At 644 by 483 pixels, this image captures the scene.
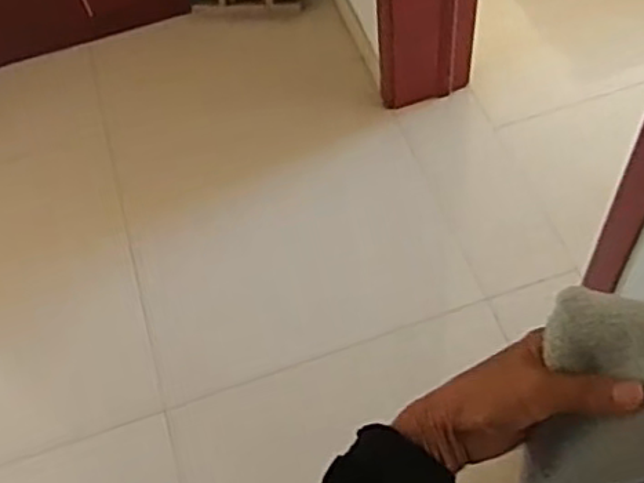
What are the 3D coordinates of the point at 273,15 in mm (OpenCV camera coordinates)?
(-135, -640, 2153)

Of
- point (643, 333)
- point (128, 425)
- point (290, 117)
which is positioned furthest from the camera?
point (290, 117)

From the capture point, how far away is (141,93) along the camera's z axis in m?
2.039

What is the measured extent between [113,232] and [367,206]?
1.985 feet

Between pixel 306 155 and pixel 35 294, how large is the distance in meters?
0.725

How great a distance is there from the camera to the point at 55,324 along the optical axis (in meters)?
1.729

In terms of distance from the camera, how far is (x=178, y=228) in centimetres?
184.9

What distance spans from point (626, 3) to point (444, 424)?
6.427 feet

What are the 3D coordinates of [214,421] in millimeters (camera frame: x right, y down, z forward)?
(-219, 366, 1599)

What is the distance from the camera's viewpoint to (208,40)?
2.125 metres

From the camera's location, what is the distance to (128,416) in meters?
1.594

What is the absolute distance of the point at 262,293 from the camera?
1.755 metres

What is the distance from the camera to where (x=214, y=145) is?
198.9 centimetres

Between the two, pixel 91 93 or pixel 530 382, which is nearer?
pixel 530 382

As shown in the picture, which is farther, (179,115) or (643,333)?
(179,115)

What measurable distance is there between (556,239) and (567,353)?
123.2 centimetres

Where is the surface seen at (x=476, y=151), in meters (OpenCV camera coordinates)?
(0.388, -0.229, 1.905)

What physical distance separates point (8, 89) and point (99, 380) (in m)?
0.890

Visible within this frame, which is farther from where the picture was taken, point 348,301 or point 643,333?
point 348,301

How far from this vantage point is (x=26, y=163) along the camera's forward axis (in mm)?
1987

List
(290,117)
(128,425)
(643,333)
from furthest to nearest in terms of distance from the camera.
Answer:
(290,117)
(128,425)
(643,333)

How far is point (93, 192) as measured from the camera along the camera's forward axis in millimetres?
1905

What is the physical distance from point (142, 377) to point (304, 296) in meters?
0.389
